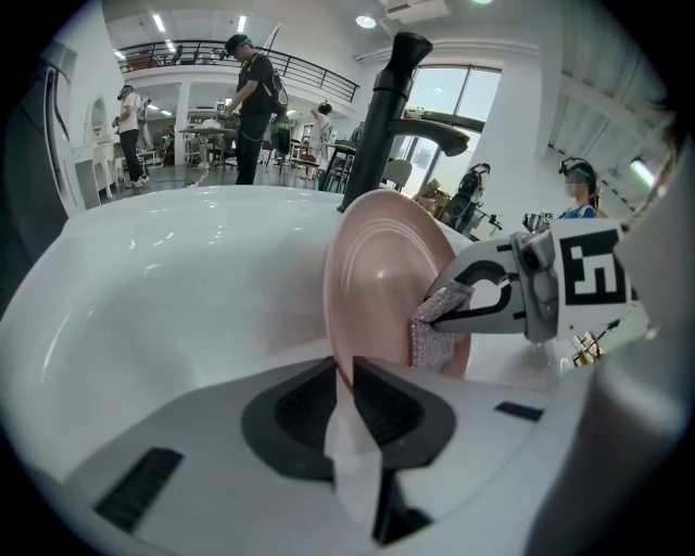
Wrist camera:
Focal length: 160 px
Prompt: The spot at [260, 134] is how far from the camera?
Response: 100 centimetres

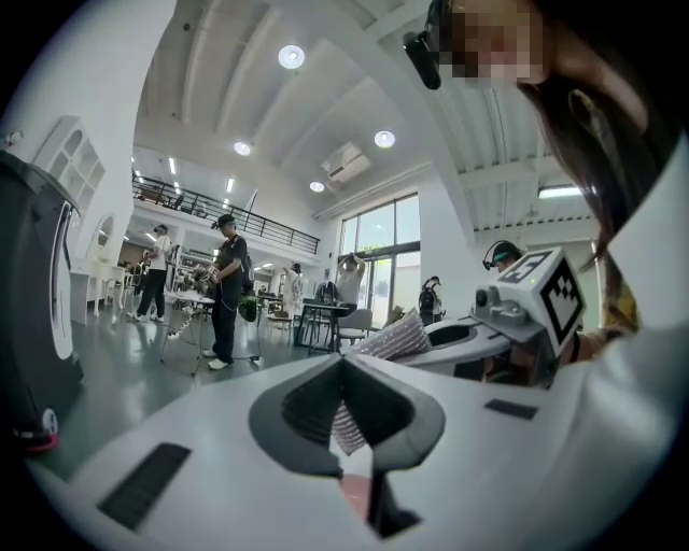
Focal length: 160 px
Prompt: The spot at [304, 188] is how far from the camera?
Response: 633 centimetres

